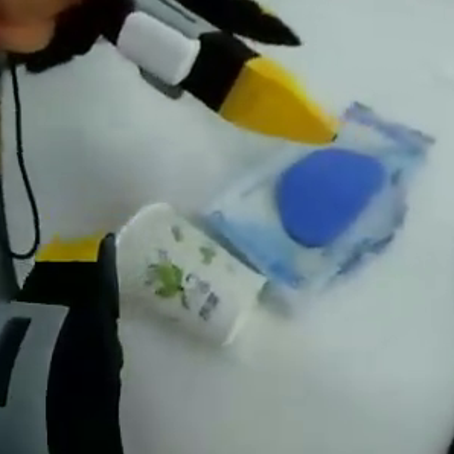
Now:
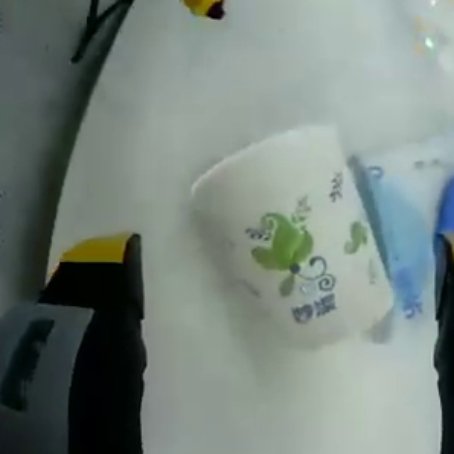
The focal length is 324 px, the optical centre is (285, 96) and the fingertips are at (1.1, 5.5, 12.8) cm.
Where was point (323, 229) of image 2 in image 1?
[183, 259]
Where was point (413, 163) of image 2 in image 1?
[241, 194]
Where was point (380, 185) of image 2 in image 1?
[224, 220]
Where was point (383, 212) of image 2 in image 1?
[229, 233]
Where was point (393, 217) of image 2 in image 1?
[245, 234]
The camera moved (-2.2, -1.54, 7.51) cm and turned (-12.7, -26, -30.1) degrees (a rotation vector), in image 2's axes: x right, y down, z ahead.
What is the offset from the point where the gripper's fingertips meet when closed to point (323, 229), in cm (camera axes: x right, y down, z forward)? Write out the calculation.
Match in image 1: (183, 259)
Lens distortion: large, but it has little effect on this depth
Corrected for the turn = (183, 259) rotated by (12.7, 26, 30.1) degrees = (288, 144)
Disparity in y = 144 - 229 = -85 px
Pixels from centre = 144 - 96 = 48 px
Depth = (focal length * move down - pixels from centre * move ahead) / disparity = (324 * (-1.54) - 48 * 7.51) / (-85) = (-498.96 - 360.48) / (-85) = -859.44 / (-85) = 10.1 cm
Right of the camera ~ 1.3 cm
Down from the camera ~ 4.4 cm
From the fingertips = (right, down, depth) - fingertips = (1.3, 4.4, 10.1) - (1.1, 5.5, 12.8) = (0.2, -1.1, -2.7) cm
Is that point where the fingertips would close? maybe
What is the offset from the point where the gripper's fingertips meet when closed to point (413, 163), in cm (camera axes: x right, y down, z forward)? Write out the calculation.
Match in image 1: (241, 194)
Lens distortion: too large to triangulate
Estimated depth ~ 18.6 cm
Right of the camera ~ 7.9 cm
Down from the camera ~ 4.1 cm
From the fingertips = (right, down, depth) - fingertips = (7.9, 4.1, 18.6) - (1.1, 5.5, 12.8) = (6.8, -1.4, 5.8) cm
Is that point where the fingertips would close? no
